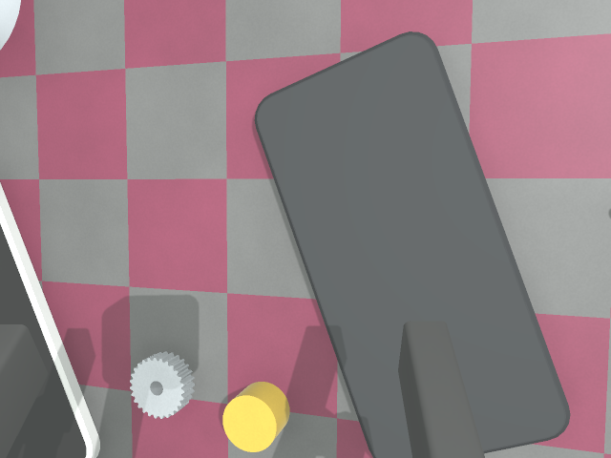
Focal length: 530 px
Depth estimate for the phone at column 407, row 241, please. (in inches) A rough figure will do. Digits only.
7
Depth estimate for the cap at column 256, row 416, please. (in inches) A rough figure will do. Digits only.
8
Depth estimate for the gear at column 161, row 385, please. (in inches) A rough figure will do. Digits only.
9
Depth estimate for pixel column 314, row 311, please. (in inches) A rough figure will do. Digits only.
8
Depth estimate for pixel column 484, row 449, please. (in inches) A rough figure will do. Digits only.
7
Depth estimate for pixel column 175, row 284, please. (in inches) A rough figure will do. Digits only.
9
